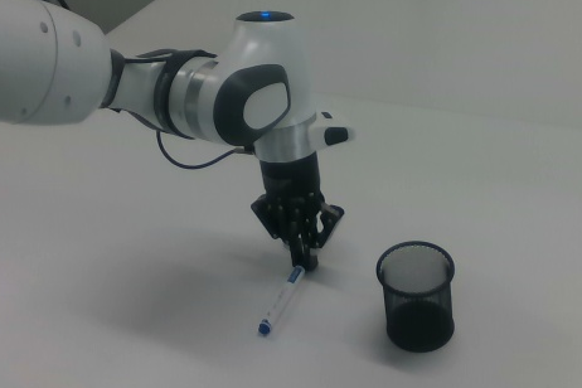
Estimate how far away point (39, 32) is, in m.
0.624
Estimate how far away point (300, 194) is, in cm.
96.3
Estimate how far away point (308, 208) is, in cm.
98.6
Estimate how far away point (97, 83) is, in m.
0.671
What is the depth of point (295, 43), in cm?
89.2
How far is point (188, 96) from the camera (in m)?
0.839
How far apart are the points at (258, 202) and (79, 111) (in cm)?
40.2
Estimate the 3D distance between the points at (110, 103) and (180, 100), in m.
0.077
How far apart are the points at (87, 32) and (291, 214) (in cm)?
42.7
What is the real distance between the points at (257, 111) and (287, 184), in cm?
14.7
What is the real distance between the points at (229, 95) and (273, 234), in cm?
28.4
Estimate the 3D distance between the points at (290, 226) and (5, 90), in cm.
49.0
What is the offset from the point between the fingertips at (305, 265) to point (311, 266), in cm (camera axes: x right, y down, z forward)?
0.9, -0.1, -1.5
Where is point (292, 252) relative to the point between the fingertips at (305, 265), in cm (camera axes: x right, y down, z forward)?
-1.7, -2.0, -1.5
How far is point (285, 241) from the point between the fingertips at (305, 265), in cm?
4.9
